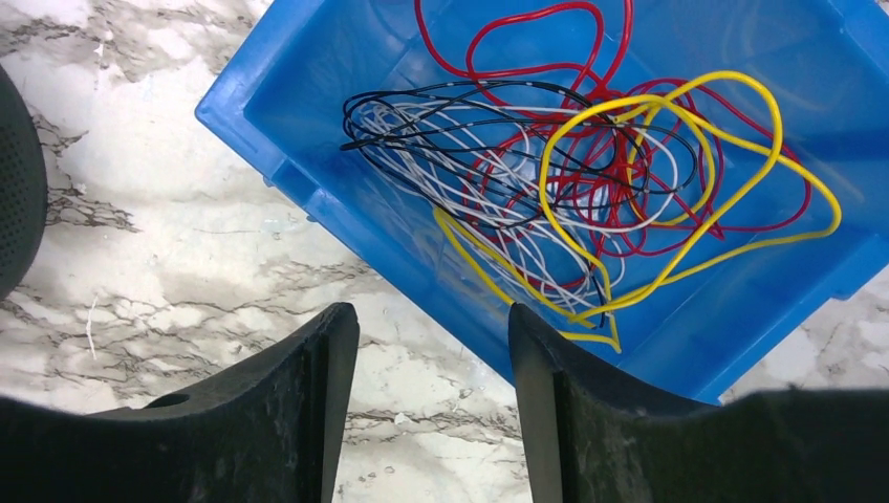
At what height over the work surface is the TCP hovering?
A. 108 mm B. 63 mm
A
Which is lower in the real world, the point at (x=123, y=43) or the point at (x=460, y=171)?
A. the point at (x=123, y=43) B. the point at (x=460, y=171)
A
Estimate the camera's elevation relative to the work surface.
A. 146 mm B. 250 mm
B
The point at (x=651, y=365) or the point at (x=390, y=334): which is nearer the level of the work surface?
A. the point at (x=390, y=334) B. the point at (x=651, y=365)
A
